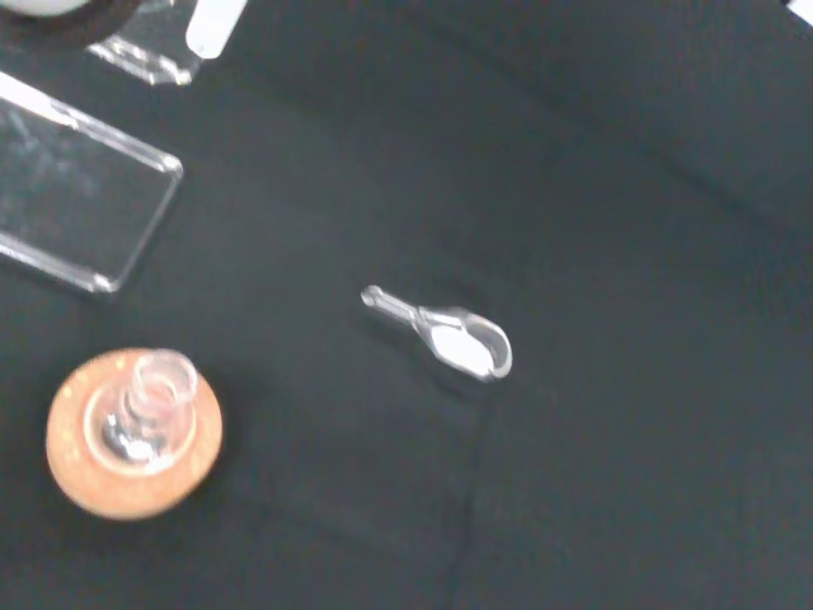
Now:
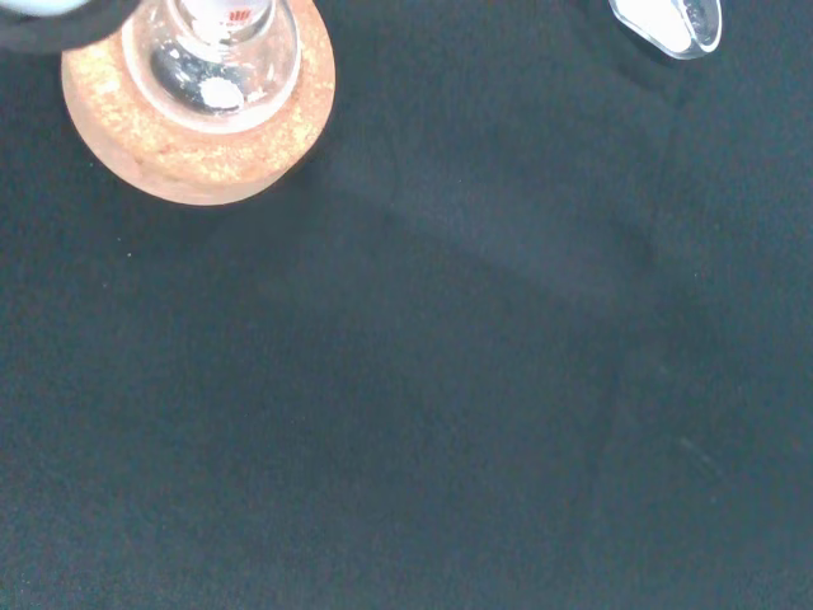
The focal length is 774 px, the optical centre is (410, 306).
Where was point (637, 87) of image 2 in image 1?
[456, 401]
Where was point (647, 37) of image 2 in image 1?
[460, 369]
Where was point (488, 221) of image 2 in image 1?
[343, 509]
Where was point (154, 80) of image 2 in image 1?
[101, 447]
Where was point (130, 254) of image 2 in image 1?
[81, 556]
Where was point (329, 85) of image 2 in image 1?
[217, 436]
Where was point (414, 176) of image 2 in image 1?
[287, 481]
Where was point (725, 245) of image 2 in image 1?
[535, 511]
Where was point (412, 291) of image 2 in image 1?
[283, 566]
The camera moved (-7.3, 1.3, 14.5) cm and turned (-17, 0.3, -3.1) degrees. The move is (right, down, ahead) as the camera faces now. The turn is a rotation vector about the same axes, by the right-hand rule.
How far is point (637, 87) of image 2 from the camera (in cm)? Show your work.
Match in image 1: (456, 401)
Lens distortion: small
Without the rotation = (456, 401) rotated by (17, -0.3, 3.1) degrees = (453, 172)
Disparity in x = 453 − 637 = -184 px
Pixels from centre = 453 − 410 = 43 px
Depth = (focal length × move right − pixels from centre × move ahead) ÷ disparity = (774 × (-7.3) − 43 × 14.5) ÷ (-184) = (-5650.2 − 623.5) ÷ (-184) = -6273.7 ÷ (-184) = 34.1 cm
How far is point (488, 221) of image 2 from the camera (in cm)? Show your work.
Match in image 1: (343, 509)
Lens distortion: small
Without the rotation = (343, 509) rotated by (17, -0.3, 3.1) degrees = (337, 271)
Disparity in x = 337 − 488 = -151 px
Pixels from centre = 337 − 410 = -73 px
Depth = (focal length × move right − pixels from centre × move ahead) ÷ disparity = (774 × (-7.3) − (-73) × 14.5) ÷ (-151) = (-5650.2 − (-1058.5)) ÷ (-151) = -4591.7 ÷ (-151) = 30.4 cm
